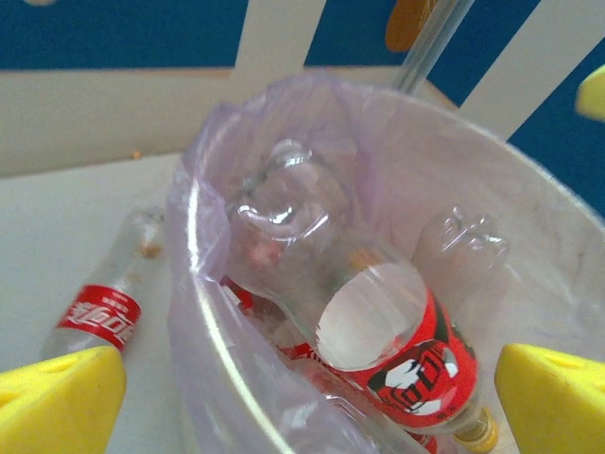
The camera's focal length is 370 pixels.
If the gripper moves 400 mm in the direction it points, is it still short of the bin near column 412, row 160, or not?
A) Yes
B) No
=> B)
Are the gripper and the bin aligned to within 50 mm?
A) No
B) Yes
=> A)
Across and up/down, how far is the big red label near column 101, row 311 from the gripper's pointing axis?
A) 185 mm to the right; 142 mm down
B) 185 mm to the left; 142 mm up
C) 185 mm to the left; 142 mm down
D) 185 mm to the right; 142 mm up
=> C)
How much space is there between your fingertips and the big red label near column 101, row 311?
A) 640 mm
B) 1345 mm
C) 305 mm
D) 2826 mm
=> C)
